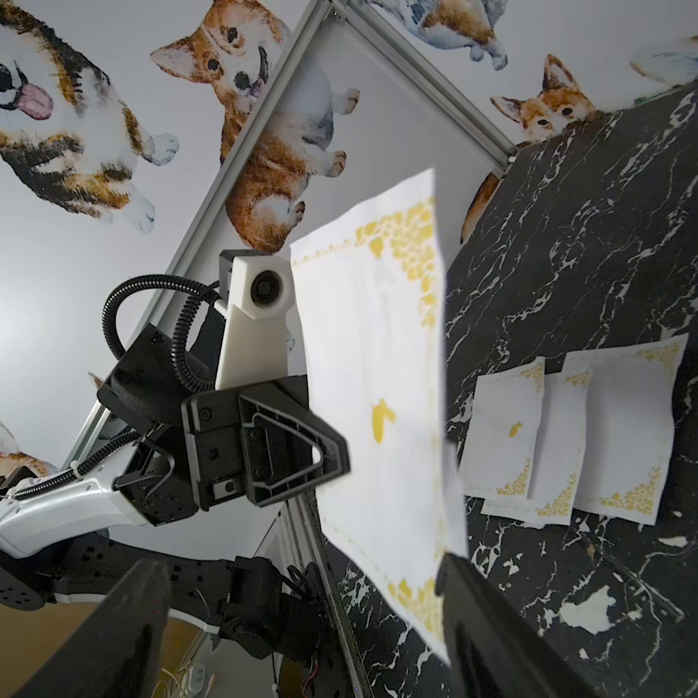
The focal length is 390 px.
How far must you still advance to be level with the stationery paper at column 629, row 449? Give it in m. ~0.178 m.
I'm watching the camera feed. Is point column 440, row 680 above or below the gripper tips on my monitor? Below.
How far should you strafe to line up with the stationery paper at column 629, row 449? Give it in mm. Right 249 mm.
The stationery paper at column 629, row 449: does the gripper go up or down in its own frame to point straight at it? Down.
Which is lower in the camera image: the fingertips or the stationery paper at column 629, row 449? The fingertips.
